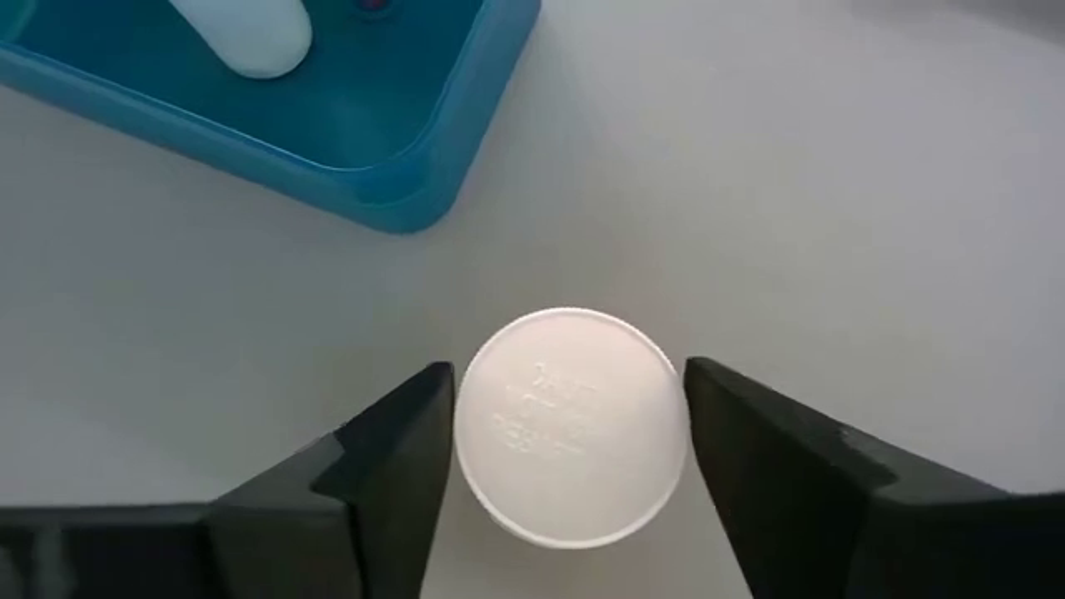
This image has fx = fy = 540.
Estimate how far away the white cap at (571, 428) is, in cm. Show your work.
Real size ≈ 4.5 cm
Opposite edges: (571, 308), (571, 548)
Size in the image = 548 - 308 = 240 px
Distance = focal length × real size / size in the image = 540 × 4.5 / 240 = 10.1 cm
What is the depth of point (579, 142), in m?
0.19
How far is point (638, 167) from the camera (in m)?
0.18
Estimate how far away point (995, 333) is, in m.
0.17
